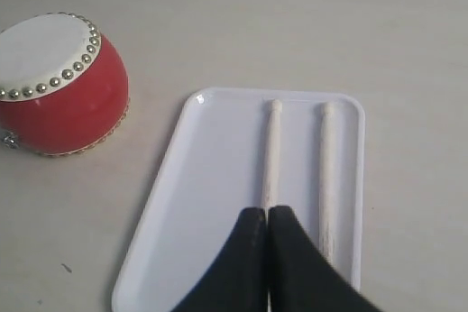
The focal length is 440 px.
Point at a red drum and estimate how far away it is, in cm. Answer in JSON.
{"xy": [50, 78], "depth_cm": 38.5}
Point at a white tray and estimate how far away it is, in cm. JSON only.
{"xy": [209, 177], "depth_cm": 42.7}
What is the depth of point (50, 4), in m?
0.660
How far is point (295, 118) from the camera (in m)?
0.465
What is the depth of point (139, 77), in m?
0.537
